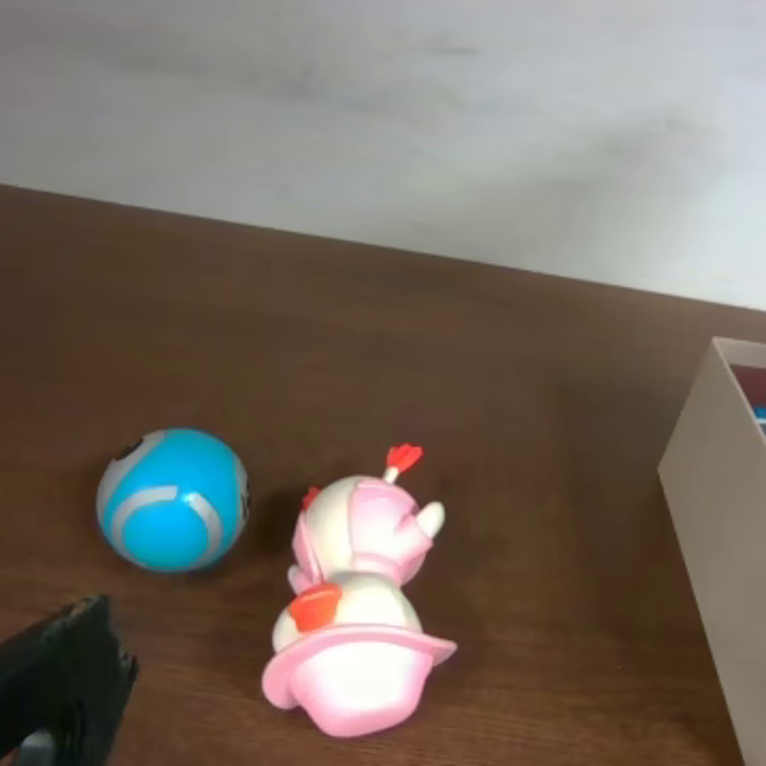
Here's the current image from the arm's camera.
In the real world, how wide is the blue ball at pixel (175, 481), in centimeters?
5.6
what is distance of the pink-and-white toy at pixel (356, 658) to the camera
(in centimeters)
22.8
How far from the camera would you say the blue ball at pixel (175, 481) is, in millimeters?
266
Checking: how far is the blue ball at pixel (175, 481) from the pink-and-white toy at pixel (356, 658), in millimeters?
100
